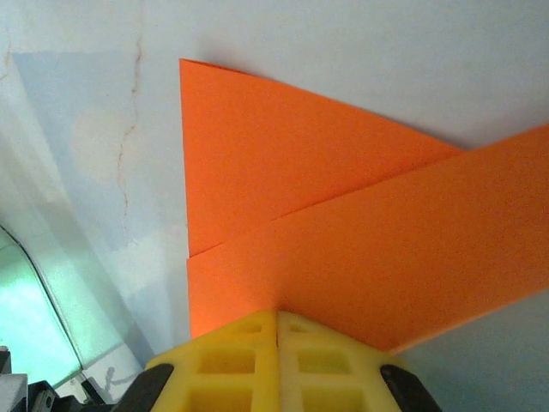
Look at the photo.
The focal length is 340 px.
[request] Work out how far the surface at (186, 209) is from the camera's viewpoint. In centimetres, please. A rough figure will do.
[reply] 10 centimetres
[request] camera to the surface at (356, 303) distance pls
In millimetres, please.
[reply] 74 millimetres
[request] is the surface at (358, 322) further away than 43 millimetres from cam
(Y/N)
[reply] Y
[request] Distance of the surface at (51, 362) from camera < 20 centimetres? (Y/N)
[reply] N
